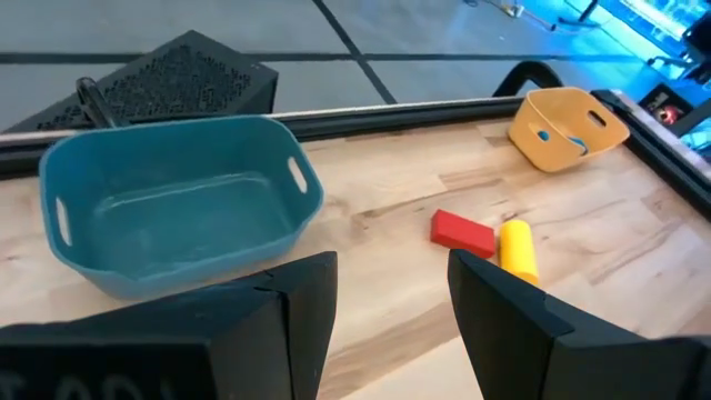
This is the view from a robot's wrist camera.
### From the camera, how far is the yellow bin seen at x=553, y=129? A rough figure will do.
roughly 431 millimeters

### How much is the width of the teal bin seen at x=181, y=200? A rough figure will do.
roughly 112 millimeters

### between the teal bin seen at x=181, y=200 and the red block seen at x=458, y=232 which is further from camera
the red block

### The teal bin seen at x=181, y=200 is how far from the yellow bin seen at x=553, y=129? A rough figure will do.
roughly 412 millimeters

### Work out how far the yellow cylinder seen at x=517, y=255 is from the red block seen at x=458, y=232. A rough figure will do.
roughly 56 millimeters

